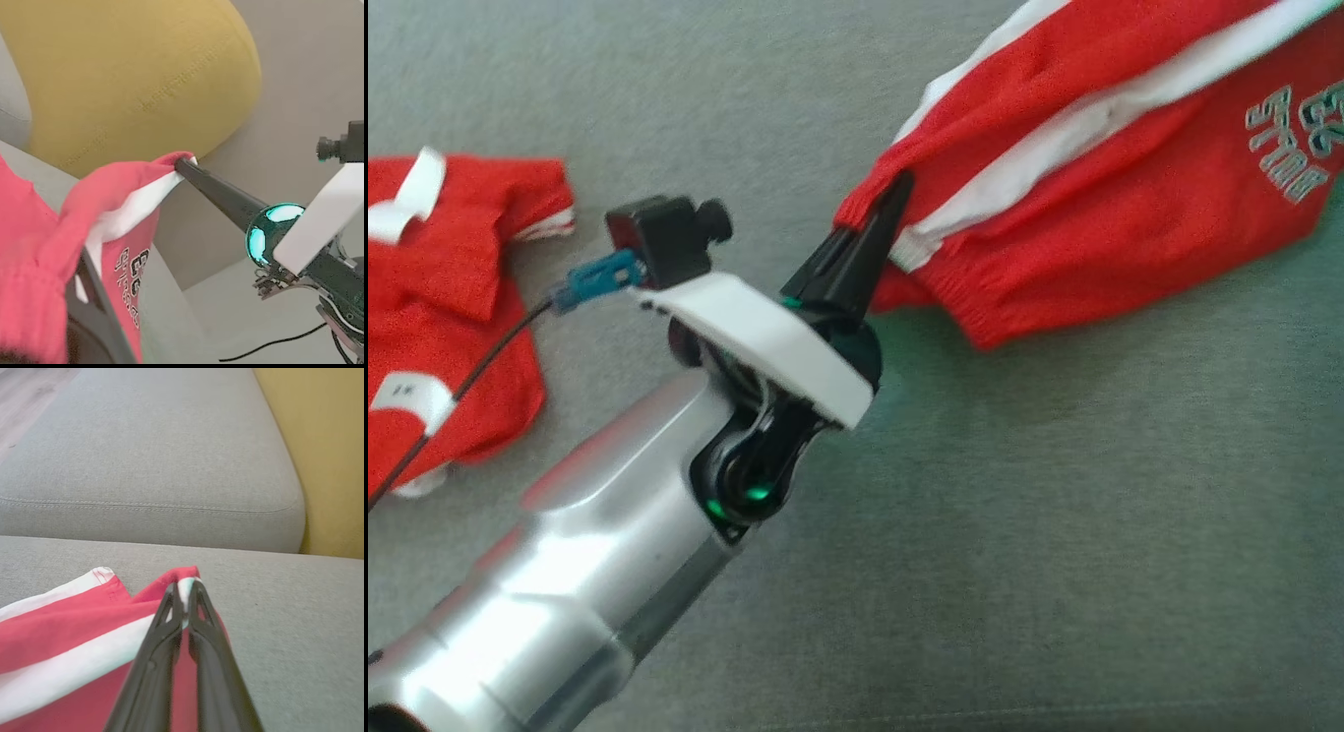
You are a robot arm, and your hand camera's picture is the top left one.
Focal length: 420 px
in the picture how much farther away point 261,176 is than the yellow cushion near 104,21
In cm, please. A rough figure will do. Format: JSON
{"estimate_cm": 19}
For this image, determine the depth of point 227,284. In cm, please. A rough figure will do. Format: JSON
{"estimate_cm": 111}
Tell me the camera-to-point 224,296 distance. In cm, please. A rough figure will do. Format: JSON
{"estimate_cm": 111}
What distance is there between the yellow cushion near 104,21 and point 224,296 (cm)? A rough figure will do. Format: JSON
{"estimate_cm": 72}
